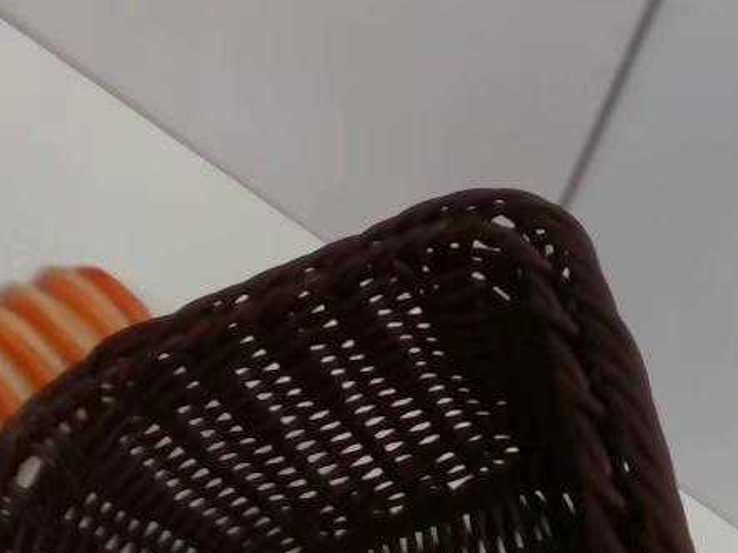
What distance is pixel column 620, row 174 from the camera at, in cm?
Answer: 43.0 cm.
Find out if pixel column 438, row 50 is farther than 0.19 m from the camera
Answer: Yes.
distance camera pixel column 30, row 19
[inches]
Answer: 24.5 in.
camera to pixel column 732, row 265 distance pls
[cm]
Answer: 41.5 cm.
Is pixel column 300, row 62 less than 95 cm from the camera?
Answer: Yes.
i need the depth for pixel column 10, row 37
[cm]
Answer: 62.8 cm.
